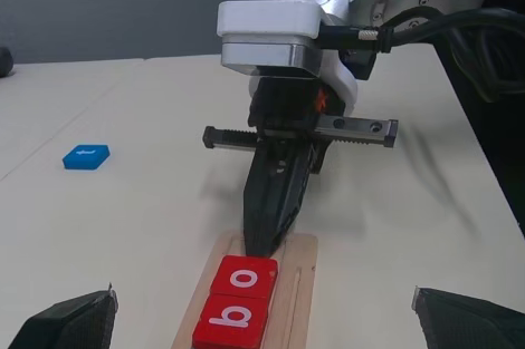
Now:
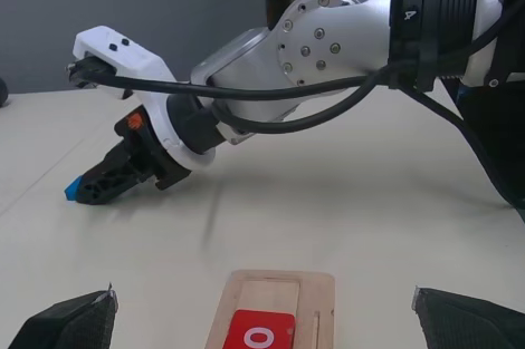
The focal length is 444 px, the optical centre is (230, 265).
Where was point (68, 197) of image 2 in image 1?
[66, 166]
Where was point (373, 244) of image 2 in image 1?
[360, 212]
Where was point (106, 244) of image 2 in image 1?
[105, 207]
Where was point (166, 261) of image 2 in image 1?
[162, 223]
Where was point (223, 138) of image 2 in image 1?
moved
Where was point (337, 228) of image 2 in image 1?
[327, 196]
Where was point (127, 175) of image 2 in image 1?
moved
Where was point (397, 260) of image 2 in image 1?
[381, 227]
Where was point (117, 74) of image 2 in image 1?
moved
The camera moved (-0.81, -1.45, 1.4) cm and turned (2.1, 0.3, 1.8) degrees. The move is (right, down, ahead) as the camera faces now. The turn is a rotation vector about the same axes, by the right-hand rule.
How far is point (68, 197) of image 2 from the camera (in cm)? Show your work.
Match in image 1: (66, 166)
Lens distortion: small
Corrected for the turn = (66, 166) rotated by (-2.1, -0.3, -1.8) degrees = (62, 188)
Shift in y = 188 - 197 = -9 px, too small to triangulate
Estimated depth: about 38.9 cm
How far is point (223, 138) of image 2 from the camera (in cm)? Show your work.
Match in image 1: it moved, so can't triangulate
Estimated depth: about 32.6 cm
